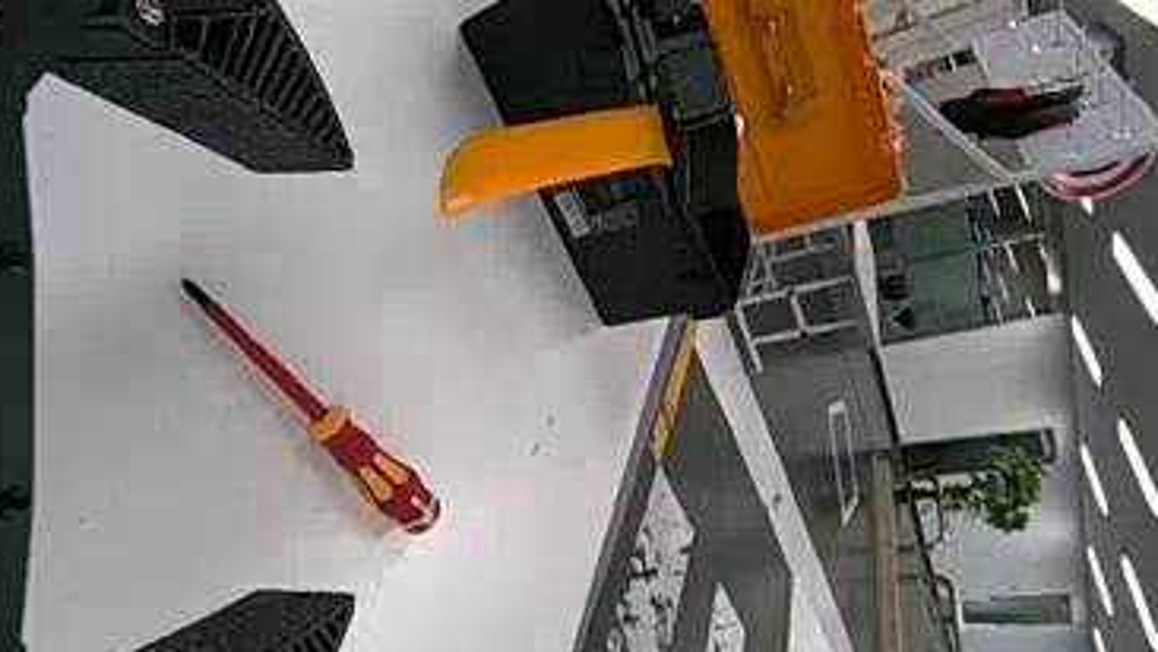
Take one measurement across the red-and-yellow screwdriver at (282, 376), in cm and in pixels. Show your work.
Real span ≈ 19.1 cm
Opposite edges: (185, 279), (429, 523)
Span in the image = √((429 − 185)² + (523 − 279)²) = 345 px
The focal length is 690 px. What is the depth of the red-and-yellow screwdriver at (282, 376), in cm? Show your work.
Depth = focal length × real span ÷ span in the image = 690 × 19.1 ÷ 345 = 38.2 cm
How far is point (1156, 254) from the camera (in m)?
5.649
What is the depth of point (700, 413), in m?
3.170
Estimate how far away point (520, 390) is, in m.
0.602
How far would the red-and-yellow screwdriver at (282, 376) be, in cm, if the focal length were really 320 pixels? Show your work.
Depth = focal length × real span ÷ span in the image = 320 × 19.1 ÷ 345 = 17.7 cm
